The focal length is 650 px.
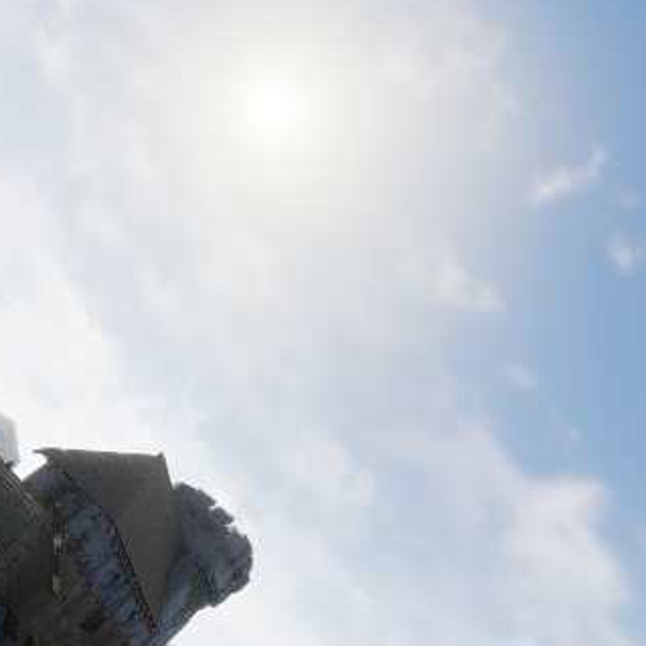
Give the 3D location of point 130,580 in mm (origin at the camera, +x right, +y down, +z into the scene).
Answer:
(-11870, 15541, 40925)

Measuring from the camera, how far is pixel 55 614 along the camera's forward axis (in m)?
26.7

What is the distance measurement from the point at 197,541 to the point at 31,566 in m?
23.4

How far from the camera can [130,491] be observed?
128 feet

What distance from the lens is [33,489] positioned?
124 ft

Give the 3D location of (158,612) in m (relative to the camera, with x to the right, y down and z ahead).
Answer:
(-11.81, 20.42, 47.85)

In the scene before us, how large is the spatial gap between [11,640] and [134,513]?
10.8 metres

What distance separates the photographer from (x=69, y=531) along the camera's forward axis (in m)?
36.3

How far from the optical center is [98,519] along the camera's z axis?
36.9m

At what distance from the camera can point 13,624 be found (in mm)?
29189

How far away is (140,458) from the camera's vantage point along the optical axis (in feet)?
138

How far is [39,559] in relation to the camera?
97.0 feet

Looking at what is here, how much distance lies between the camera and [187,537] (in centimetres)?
5150

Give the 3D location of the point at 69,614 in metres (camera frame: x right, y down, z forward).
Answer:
(-10.13, 11.46, 26.70)
